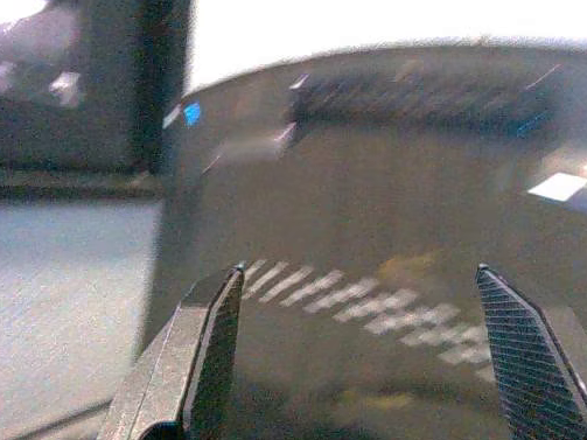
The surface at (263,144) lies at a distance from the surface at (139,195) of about 26.2 centimetres.
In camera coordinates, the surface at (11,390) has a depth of 47.2 centimetres.
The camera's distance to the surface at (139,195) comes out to 53.8 centimetres.
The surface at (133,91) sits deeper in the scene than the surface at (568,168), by 29.4 centimetres.
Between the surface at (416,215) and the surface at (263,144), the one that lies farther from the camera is the surface at (263,144).
